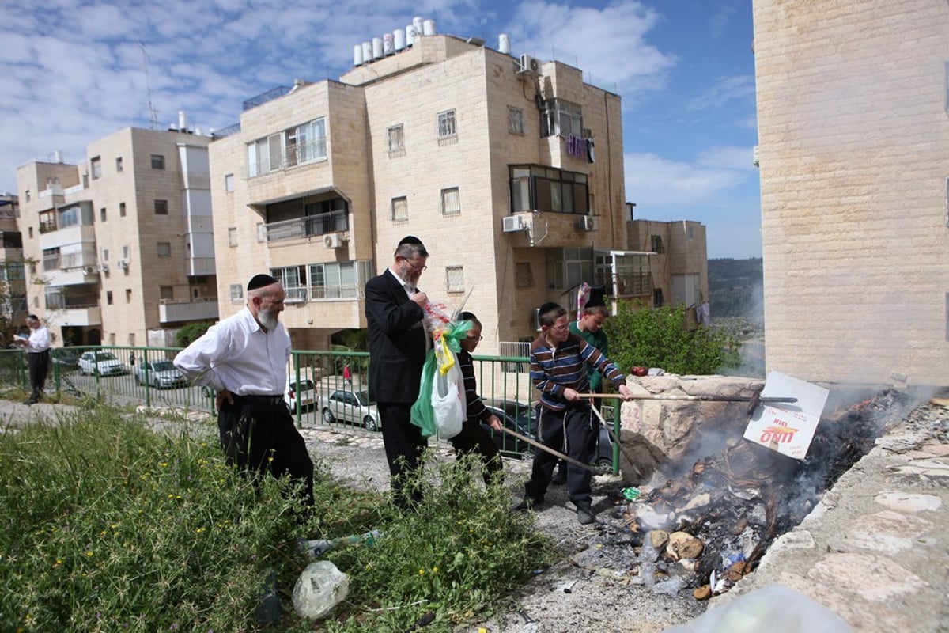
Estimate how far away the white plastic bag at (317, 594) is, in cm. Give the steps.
Opposite edges: (320, 560), (320, 618)
Physical span ≈ 31.0 cm
Apparent span = 618 - 560 = 58 px
Focal length ≈ 610 px
Depth = focal length × physical span / apparent span = 610 × 31.0 / 58 = 326.0 cm
